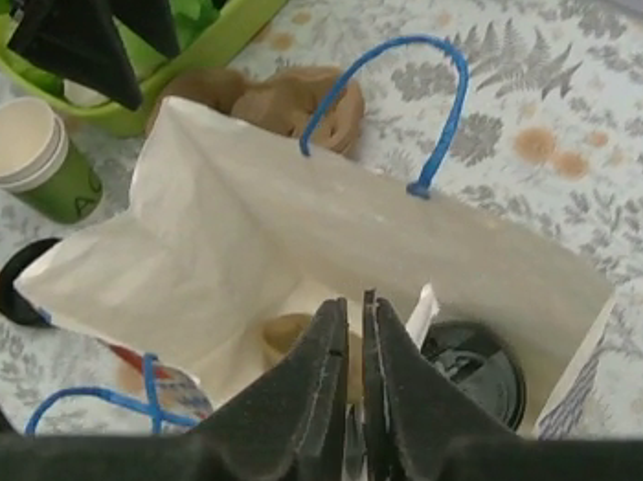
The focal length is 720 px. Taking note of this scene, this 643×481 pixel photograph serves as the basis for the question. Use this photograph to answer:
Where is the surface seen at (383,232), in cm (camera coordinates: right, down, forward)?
(3.7, -0.5, 43.3)

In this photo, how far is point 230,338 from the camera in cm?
58.4

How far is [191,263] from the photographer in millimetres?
483

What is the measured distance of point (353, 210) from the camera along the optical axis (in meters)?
0.43

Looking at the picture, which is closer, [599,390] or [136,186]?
[136,186]

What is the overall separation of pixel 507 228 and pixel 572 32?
46.6 cm

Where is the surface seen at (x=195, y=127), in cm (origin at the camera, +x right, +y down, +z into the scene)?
(-7.7, -6.9, 44.6)

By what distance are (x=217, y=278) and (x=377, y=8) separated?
43.4 cm

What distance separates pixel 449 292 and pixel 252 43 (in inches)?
19.14

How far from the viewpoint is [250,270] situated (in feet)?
1.88

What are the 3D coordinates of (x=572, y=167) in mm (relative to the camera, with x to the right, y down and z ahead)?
(232, -67, 655)

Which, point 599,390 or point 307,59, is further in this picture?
point 307,59

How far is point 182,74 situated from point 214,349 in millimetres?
318

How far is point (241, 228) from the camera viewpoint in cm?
54.8

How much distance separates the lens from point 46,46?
45.4 centimetres

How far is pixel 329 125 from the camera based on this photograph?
0.71 metres

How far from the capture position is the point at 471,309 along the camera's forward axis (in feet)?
1.50

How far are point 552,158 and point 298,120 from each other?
0.25 m

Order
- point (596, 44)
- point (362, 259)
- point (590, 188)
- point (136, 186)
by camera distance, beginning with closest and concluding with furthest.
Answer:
point (136, 186), point (362, 259), point (590, 188), point (596, 44)

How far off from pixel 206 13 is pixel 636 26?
17.22 inches

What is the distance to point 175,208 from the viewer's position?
17.89 inches

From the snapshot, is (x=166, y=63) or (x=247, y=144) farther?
(x=166, y=63)

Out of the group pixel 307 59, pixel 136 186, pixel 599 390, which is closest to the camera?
pixel 136 186
